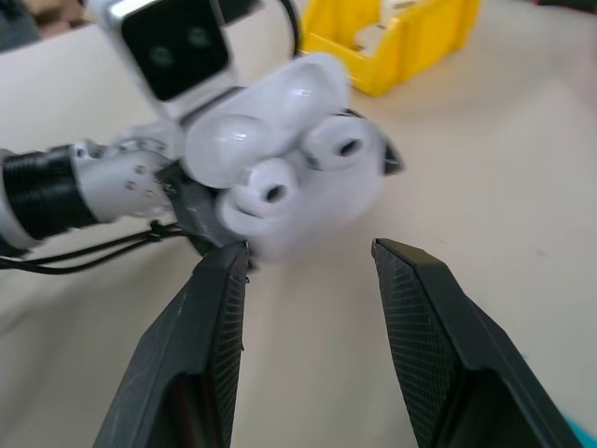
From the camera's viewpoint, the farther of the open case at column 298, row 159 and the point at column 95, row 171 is the point at column 95, row 171.
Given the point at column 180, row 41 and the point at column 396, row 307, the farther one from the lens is the point at column 180, row 41.
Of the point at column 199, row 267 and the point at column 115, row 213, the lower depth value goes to the point at column 199, row 267.
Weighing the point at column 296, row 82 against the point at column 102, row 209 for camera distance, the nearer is the point at column 296, row 82.
